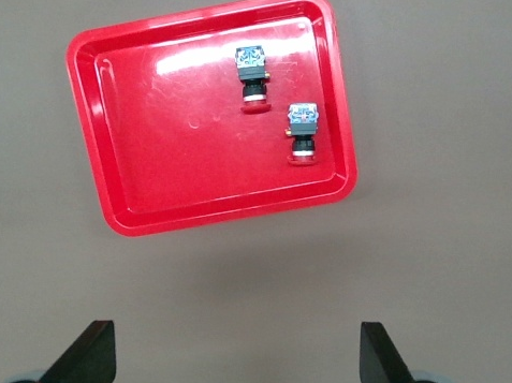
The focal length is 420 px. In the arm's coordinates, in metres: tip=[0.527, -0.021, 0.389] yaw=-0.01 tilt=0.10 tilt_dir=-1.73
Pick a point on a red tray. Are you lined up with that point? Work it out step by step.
Red tray: at (179, 159)
Where the gripper would land: (261, 166)
Offset right in the image ≈ -0.108 m
Offset up in the image ≈ 0.012 m
Image right, in the arm's axes = (cos(yaw), sin(yaw)) = (cos(-0.01), sin(-0.01)) = (1.000, -0.010)
Image up, in the arm's axes = (-sin(yaw), cos(yaw)) = (0.010, 1.000)
Move = offset right × image right + offset up × image up = -0.108 × (1.000, -0.010) + 0.012 × (0.010, 1.000) = (-0.108, 0.013) m
Goal = tip + move = (0.527, -0.021) + (-0.108, 0.013) = (0.419, -0.008) m
Distance to move = √((-0.108)² + 0.013²) = 0.109 m
Lined up (within 0.02 m)? 0.109 ≥ 0.02, so no
